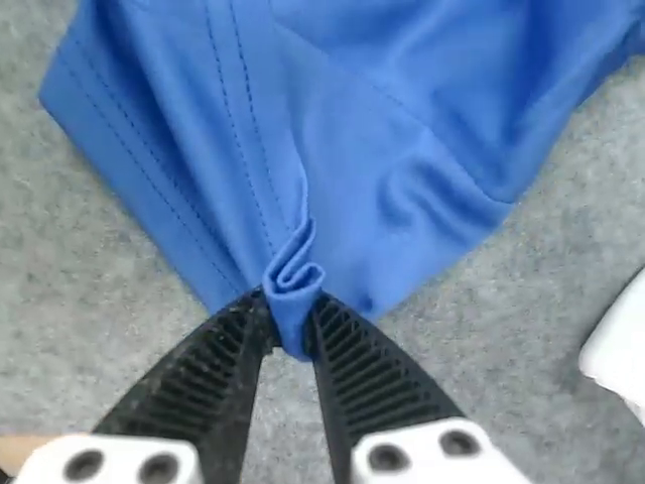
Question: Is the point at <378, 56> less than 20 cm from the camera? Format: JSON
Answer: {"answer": true}

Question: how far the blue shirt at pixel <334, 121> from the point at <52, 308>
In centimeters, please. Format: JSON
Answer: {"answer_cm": 11}

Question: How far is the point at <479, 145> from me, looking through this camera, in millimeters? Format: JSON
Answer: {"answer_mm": 149}

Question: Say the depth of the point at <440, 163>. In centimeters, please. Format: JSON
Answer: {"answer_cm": 15}

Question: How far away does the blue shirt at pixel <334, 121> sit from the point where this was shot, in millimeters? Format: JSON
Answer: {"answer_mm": 145}

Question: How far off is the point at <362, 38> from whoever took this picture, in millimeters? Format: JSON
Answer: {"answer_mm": 140}

